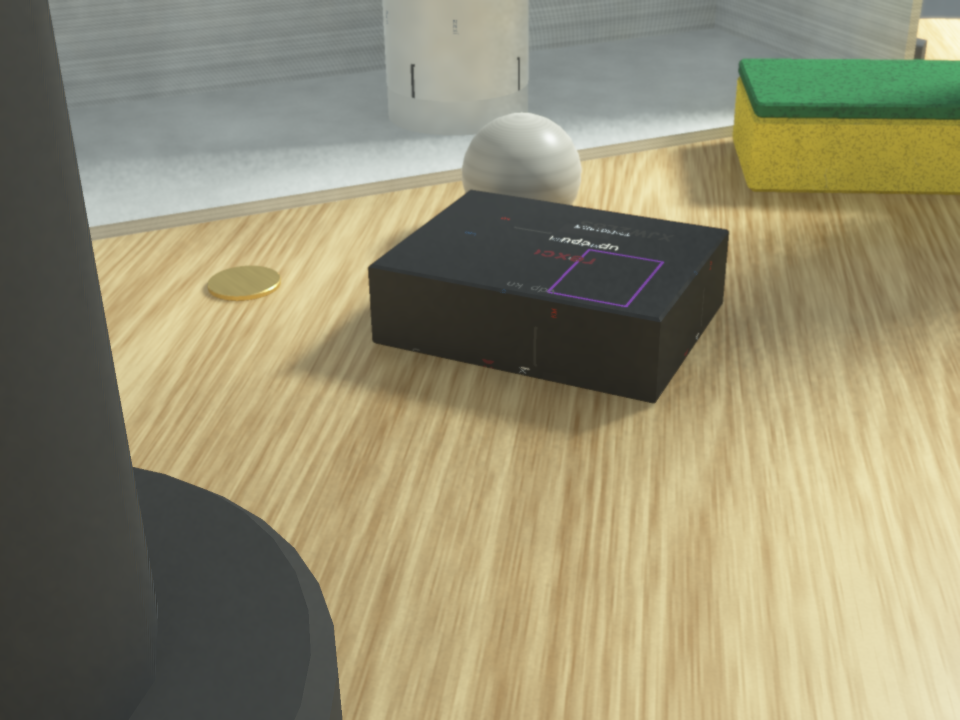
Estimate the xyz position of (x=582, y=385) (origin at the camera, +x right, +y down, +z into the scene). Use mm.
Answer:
(29, 7, 340)

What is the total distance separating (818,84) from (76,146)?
0.31m

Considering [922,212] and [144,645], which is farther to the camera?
[922,212]

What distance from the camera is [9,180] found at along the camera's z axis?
14.2 cm

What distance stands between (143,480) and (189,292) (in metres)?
0.17

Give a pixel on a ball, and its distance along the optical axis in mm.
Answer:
[523,160], 413 mm

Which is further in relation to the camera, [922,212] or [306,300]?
[922,212]

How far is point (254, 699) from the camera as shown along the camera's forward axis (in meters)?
0.19

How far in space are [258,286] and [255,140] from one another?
0.14 metres

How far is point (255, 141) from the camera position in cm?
52.2

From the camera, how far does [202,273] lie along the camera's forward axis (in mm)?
415

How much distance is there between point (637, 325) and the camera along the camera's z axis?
0.32 m

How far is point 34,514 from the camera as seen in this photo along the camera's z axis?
155 mm

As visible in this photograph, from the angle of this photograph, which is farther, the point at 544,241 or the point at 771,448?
the point at 544,241

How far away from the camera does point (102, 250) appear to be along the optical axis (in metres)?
0.43

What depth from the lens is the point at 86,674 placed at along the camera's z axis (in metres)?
0.17

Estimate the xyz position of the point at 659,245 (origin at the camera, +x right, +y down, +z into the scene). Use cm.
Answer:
(5.4, -3.4, 36.3)

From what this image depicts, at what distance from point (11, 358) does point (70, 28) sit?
452 mm
